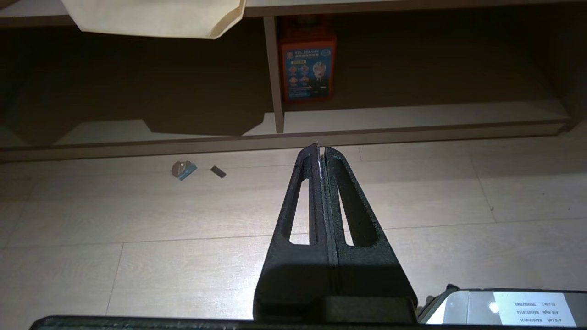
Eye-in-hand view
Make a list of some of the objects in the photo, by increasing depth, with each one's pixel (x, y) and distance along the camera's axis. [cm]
1. beige paper bag: [207, 19]; 47.1 cm
2. red box: [307, 54]; 71.6 cm
3. wooden shelf cabinet: [471, 71]; 88.8 cm

